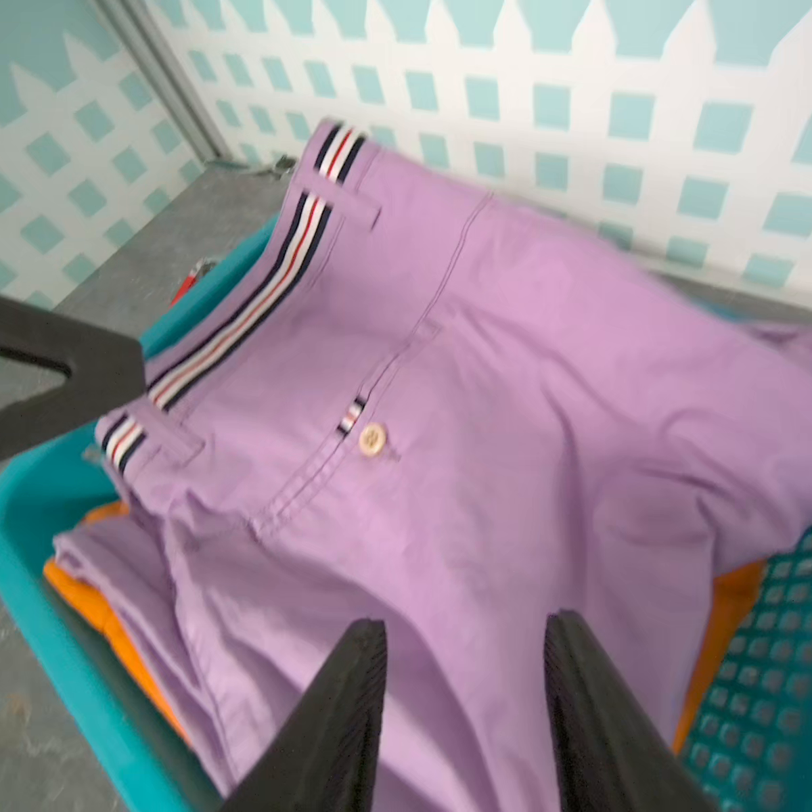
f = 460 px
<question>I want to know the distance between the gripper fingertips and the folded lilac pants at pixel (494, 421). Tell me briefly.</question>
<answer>0.123 metres.</answer>
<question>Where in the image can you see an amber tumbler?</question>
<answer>I can't see the amber tumbler here.</answer>
